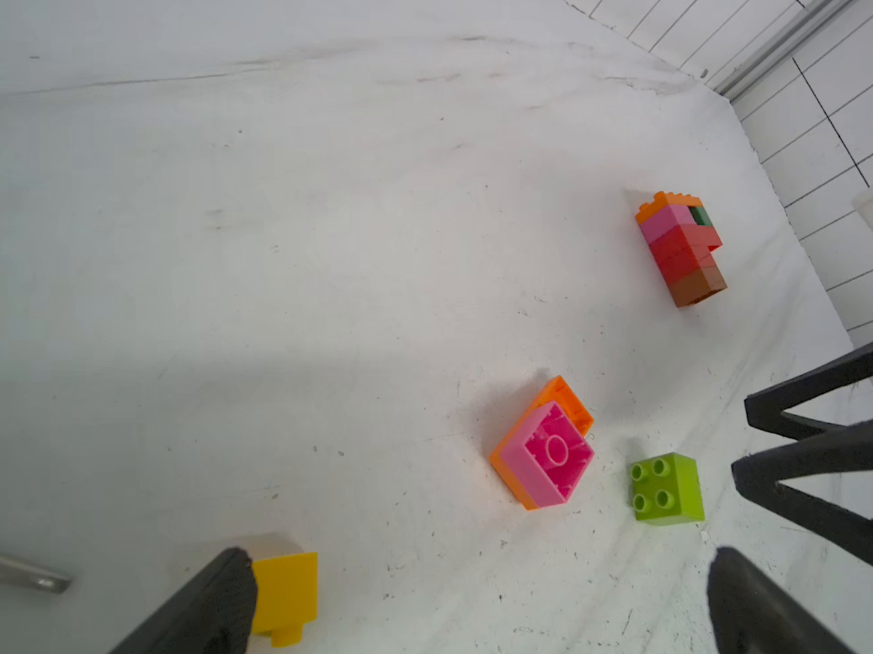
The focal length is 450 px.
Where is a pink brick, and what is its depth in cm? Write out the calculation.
Pixel: (546, 455)
Opposite edges: (519, 480), (579, 433)
Apparent size = √((579 − 519)² + (480 − 433)²) = 76 px
Physical size ≈ 3.7 cm
Depth = focal length × physical size / apparent size = 450 × 3.7 / 76 = 21.9 cm
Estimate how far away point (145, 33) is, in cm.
20.5
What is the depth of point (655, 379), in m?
0.32
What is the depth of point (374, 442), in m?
0.19
